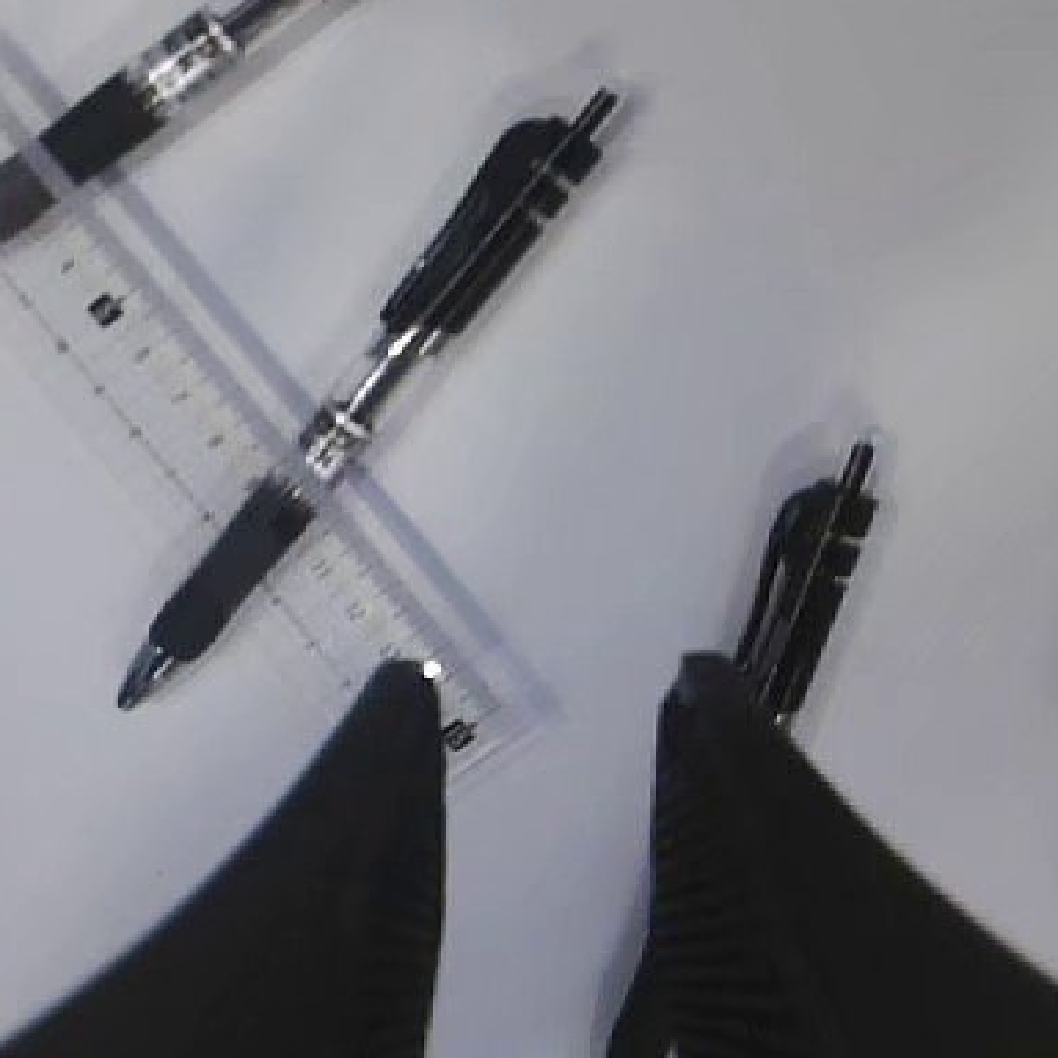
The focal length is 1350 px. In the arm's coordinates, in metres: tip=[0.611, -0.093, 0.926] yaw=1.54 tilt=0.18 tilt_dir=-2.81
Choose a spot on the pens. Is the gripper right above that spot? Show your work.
Pens: pixel (467, 274)
Where the gripper would land: (568, 366)
Error right in the picture ≈ -0.018 m
Error up in the picture ≈ 0.018 m
Picture right, in the arm's axes = (cos(yaw), sin(yaw)) = (cos(1.54), sin(1.54)) = (0.031, 1.000)
Picture up, in the arm's axes = (-sin(yaw), cos(yaw)) = (-1.000, 0.031)
Move = error right * picture right + error up * picture up = -0.018 * (0.031, 1.000) + 0.018 * (-1.000, 0.031) = (-0.019, -0.017) m
Target = tip + move = (0.611, -0.093) + (-0.019, -0.017) = (0.592, -0.110) m
Distance to move = sqrt((-0.019)^2 + (-0.017)^2) = 0.025 m
Lined up (within 0.02 m)? 0.025 >= 0.02, so no
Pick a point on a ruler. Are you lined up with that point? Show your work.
Ruler: pixel (202, 384)
Where the gripper would land: (568, 366)
Error right in the picture ≈ -0.066 m
Error up in the picture ≈ -0.002 m
Picture right, in the arm's axes = (cos(yaw), sin(yaw)) = (cos(1.54), sin(1.54)) = (0.031, 1.000)
Picture up, in the arm's axes = (-sin(yaw), cos(yaw)) = (-1.000, 0.031)
Move = error right * picture right + error up * picture up = -0.066 * (0.031, 1.000) + (-0.002) * (-1.000, 0.031) = (0.000, -0.066) m
Target = tip + move = (0.611, -0.093) + (0.000, -0.066) = (0.611, -0.159) m
Distance to move = sqrt(0.000^2 + (-0.066)^2) = 0.066 m
Lined up (within 0.02 m)? 0.066 >= 0.02, so no
